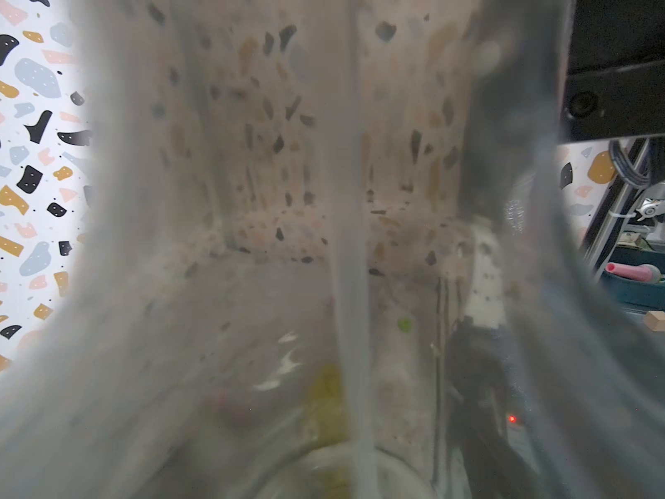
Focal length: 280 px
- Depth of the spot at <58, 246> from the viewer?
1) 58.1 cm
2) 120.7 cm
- 1
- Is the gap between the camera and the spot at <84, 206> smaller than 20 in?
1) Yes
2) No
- 2
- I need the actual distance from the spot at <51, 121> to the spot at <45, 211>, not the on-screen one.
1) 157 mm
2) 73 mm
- 1
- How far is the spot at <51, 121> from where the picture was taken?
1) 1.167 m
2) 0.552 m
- 2
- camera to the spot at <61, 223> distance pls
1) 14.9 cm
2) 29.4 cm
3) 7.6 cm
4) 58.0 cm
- 4
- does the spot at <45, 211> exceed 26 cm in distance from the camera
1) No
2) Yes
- 2
